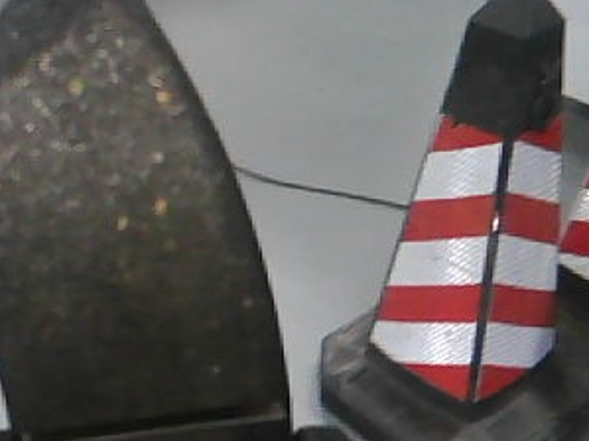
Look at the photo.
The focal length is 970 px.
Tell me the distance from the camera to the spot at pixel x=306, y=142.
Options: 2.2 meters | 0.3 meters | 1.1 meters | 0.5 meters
2.2 meters

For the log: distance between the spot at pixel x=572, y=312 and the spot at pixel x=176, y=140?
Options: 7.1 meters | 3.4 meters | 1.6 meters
1.6 meters

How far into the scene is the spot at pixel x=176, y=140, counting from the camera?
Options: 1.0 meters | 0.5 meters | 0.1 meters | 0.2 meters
0.1 meters

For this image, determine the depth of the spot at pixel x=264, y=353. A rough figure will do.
0.1 meters

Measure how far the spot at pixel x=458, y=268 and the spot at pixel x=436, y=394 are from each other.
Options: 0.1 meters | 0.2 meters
0.2 meters

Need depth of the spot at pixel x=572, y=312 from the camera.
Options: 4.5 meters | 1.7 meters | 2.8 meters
1.7 meters

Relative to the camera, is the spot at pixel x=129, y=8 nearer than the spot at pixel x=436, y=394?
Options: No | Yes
Yes

